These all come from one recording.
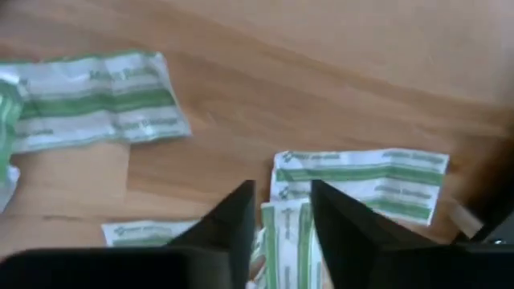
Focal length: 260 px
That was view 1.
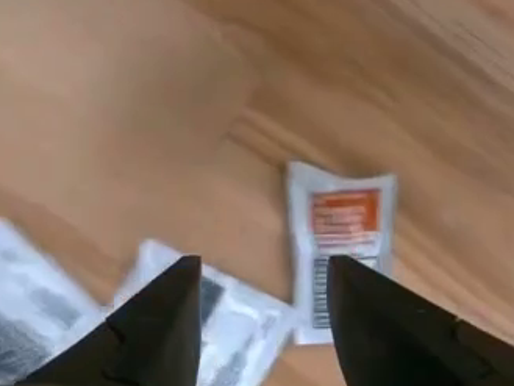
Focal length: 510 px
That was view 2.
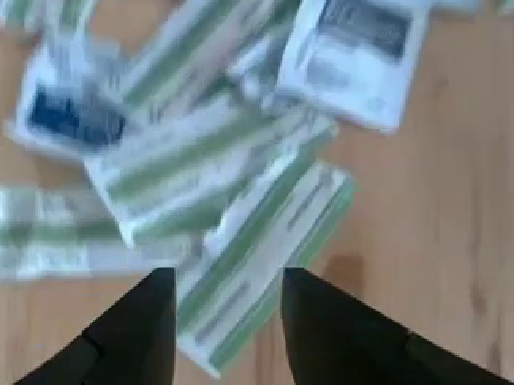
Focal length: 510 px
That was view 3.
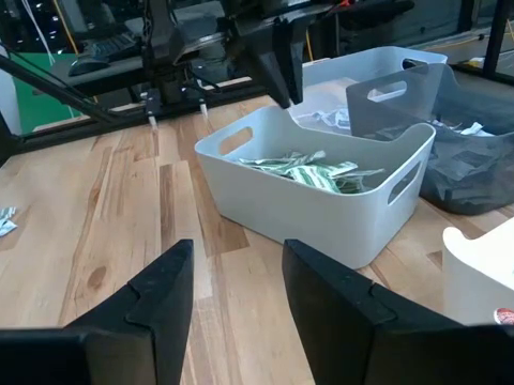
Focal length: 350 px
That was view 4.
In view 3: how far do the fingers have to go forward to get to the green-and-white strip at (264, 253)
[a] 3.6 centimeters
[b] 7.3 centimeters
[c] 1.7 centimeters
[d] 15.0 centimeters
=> b
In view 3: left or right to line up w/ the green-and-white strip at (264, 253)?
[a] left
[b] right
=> b
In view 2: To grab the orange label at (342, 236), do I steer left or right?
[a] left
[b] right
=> b
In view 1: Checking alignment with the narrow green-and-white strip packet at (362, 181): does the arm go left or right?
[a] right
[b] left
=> a
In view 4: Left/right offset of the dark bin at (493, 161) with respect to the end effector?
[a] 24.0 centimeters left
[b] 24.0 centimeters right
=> b
